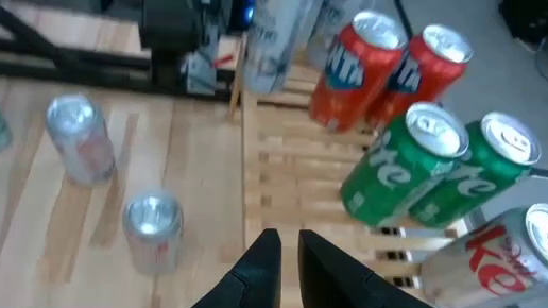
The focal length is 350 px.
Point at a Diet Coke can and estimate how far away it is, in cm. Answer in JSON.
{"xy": [518, 260], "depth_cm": 23.9}
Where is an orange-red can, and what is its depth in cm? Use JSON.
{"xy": [365, 53], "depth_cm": 32.0}
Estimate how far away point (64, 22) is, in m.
0.64
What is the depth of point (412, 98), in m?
0.37
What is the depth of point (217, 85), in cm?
61.9
